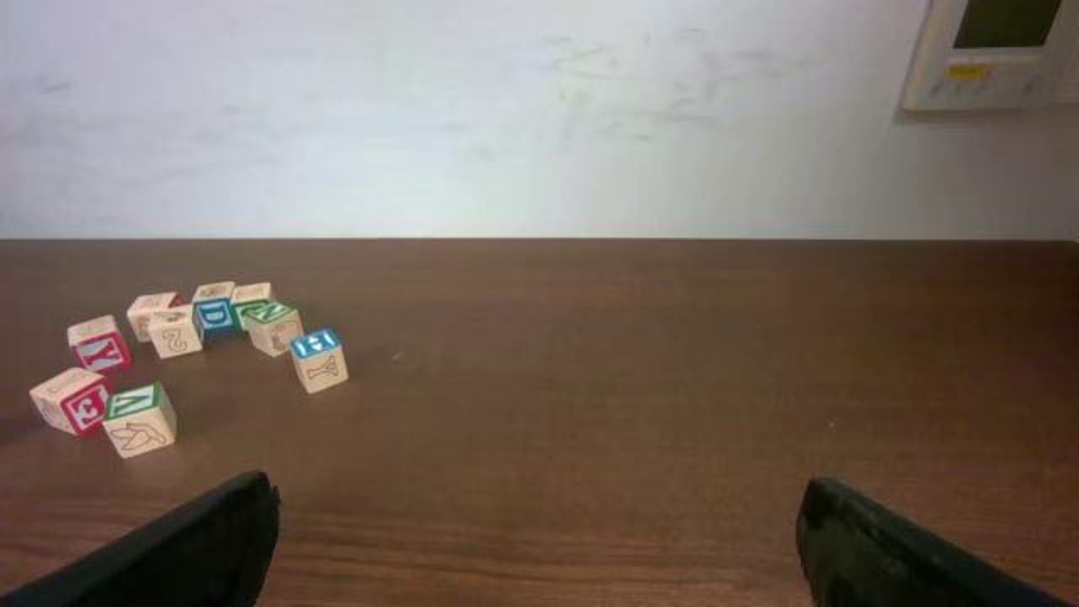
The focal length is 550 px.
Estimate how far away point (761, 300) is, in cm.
50.4
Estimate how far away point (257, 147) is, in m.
0.599
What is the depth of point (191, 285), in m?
0.548
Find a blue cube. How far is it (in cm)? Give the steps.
Position in the image: (317, 358)
Edge pixels: (310, 332), (328, 387)
Span in the image = √((328 - 310)² + (387 - 332)²) = 58 px
Real span ≈ 4.2 cm
Distance = focal length × real span / span in the image = 550 × 4.2 / 58 = 39.8 cm
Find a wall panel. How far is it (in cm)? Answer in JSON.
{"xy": [995, 53], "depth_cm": 50.3}
